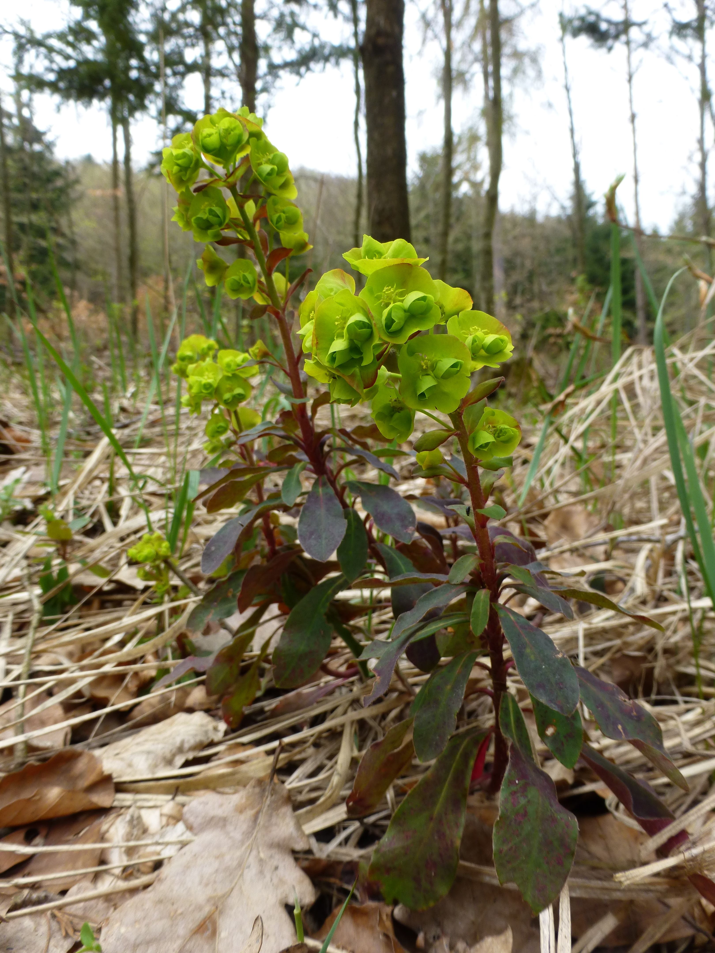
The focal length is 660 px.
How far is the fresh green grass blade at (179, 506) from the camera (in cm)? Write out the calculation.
Endpoints: (189, 471), (170, 547)
Real size ≈ 6.9 cm
Size in the image = √((189 − 170)² + (547 − 471)²) = 78 px
Distance = focal length × real size ÷ size in the image = 660 × 6.9 ÷ 78 = 58.4 cm
